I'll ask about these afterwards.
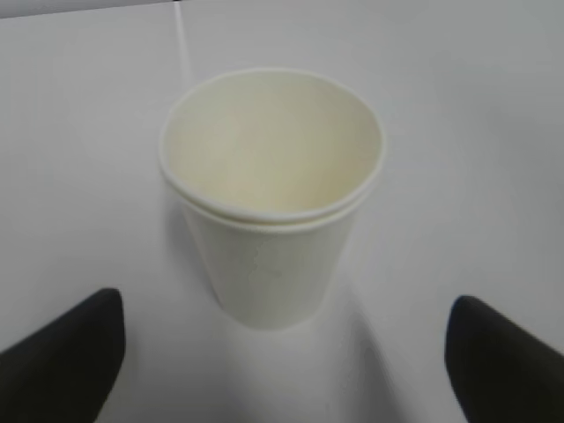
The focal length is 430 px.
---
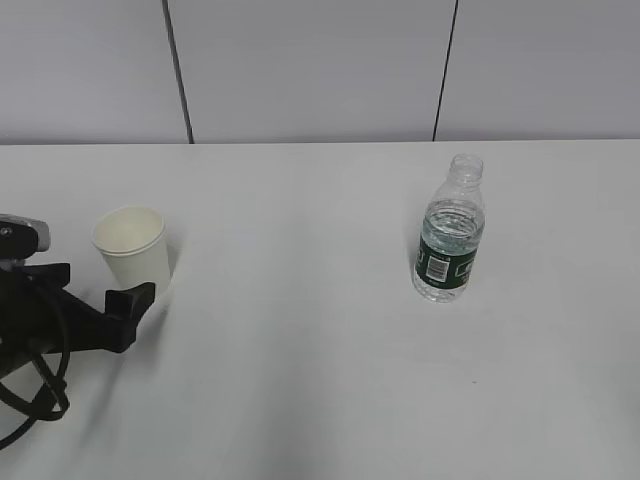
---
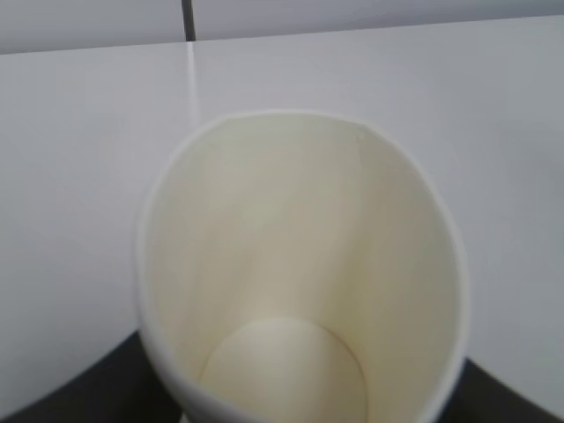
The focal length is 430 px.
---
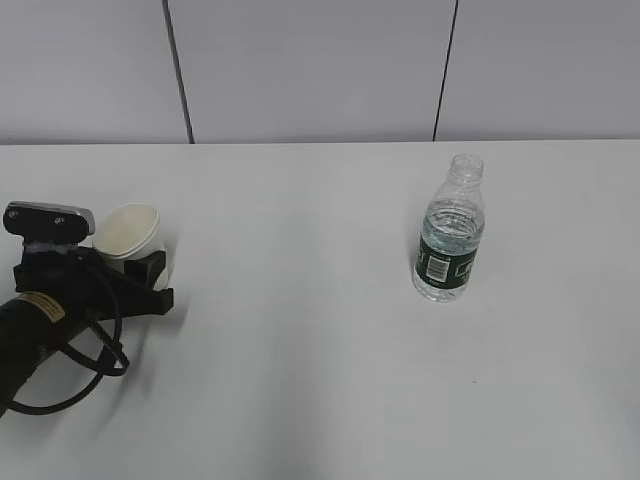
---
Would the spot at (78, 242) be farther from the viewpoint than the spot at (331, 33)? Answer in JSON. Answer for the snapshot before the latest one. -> {"value": false}
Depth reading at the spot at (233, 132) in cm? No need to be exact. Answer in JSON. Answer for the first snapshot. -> {"value_cm": 17}
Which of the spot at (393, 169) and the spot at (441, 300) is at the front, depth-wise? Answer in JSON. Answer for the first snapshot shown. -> {"value": "spot at (441, 300)"}
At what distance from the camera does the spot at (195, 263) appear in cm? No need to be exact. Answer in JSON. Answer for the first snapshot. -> {"value_cm": 19}
